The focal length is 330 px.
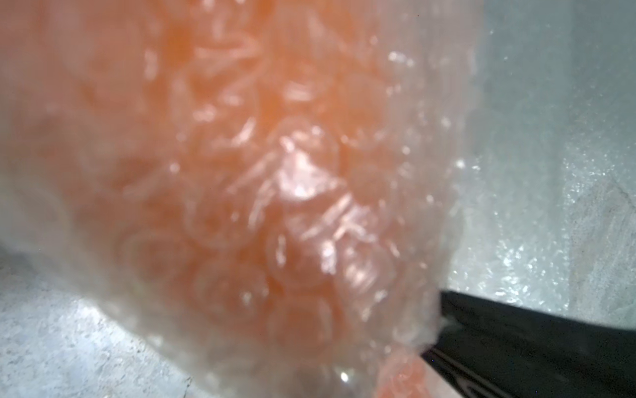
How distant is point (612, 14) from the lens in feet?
0.716

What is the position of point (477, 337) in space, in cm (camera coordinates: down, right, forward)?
(3.1, 3.9, 8.0)

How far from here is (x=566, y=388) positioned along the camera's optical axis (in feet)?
0.222

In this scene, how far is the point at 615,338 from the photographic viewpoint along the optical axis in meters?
0.067

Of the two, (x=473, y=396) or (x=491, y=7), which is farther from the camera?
(x=491, y=7)

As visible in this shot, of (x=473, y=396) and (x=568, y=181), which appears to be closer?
(x=473, y=396)

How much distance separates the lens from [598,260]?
28.6 centimetres

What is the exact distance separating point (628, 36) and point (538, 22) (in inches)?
4.19

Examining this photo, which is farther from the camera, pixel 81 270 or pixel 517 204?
pixel 517 204

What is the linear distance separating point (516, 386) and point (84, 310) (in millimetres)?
139

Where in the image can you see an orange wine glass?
(217,118)

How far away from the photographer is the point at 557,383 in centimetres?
6.9

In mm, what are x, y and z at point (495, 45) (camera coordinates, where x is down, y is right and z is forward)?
(-78, 97, 177)

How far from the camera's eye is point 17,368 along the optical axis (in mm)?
120

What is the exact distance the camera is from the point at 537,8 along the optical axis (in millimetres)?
186

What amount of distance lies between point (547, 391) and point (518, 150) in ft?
0.563

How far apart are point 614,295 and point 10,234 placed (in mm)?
443

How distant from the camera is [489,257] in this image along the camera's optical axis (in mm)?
216
